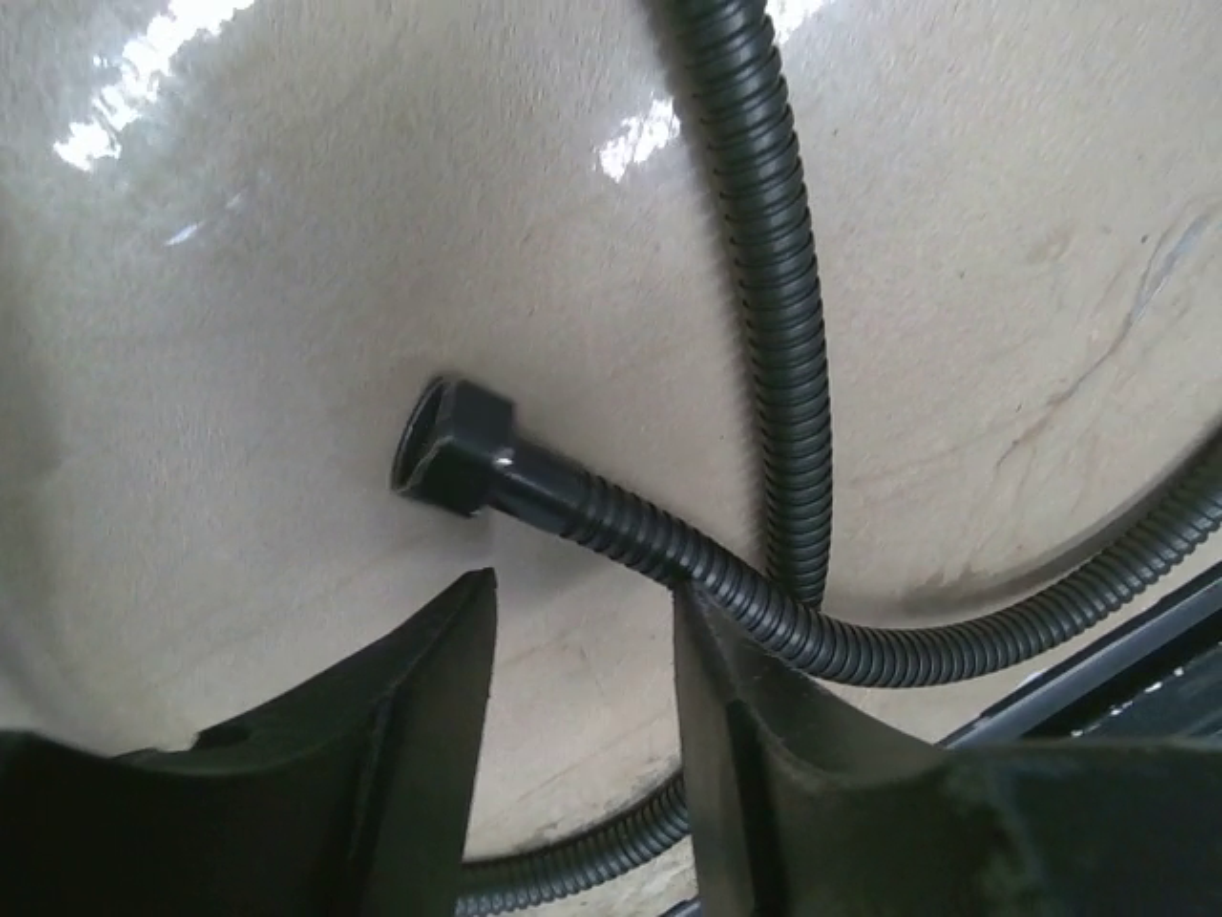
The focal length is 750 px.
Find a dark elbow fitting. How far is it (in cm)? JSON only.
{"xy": [464, 459], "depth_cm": 12.3}
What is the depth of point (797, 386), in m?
0.14
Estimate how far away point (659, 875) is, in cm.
25.3
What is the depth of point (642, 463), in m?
0.15
